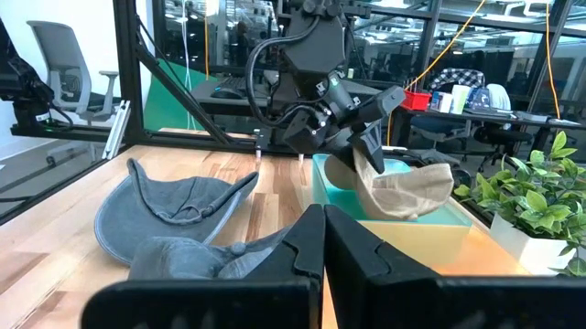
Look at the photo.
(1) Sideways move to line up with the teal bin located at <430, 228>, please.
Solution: right 14.8 cm
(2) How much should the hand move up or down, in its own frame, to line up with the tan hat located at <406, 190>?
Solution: down 10.7 cm
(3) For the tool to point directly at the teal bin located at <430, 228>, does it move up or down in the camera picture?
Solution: down
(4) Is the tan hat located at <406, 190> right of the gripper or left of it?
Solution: right
